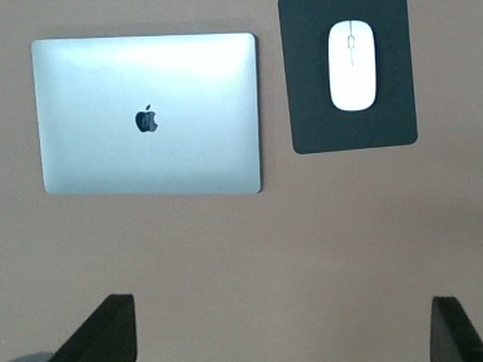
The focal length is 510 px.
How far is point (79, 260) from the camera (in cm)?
70.8
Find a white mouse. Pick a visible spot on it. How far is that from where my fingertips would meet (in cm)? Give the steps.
Where the fingertips would meet: pixel (282, 322), depth ~ 16.4 cm
White mouse: pixel (352, 55), depth ~ 63.4 cm
Ahead = object depth - fingertip depth = 63.4 - 16.4 = 47.0 cm
Right of the fingertips ~ 5.8 cm
Down from the fingertips ~ -16.0 cm
Straight-line distance = sqrt(ahead**2 + right**2 + down**2) = sqrt(47.0**2 + 5.8**2 + (-16.0)**2) = 50.0 cm
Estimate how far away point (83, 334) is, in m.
0.125
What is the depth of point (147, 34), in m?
0.664
